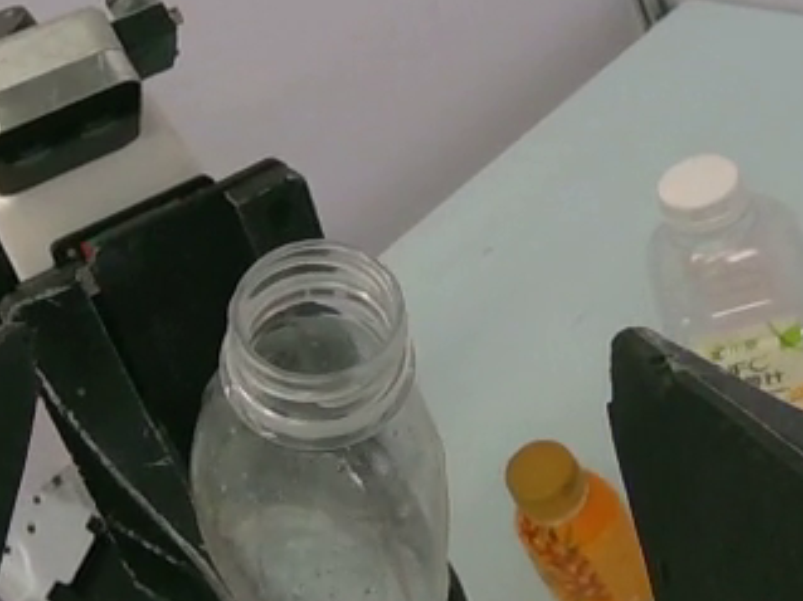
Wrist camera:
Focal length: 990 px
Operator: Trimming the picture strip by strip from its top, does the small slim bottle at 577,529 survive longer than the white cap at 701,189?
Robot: Yes
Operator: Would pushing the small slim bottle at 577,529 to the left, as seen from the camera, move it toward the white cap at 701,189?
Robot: No
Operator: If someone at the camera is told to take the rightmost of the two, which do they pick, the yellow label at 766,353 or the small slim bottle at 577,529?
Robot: The yellow label
